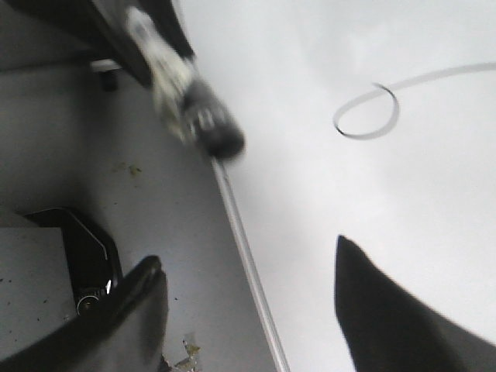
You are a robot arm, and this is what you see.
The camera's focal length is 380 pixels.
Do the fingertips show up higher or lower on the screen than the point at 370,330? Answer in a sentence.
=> The fingertips are higher in the image.
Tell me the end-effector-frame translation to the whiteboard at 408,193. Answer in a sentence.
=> Move 128 millimeters to the right, 51 millimeters down and 190 millimeters forward.
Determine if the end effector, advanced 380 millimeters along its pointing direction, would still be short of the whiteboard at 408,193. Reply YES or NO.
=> NO.
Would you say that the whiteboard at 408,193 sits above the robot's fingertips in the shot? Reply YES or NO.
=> YES.
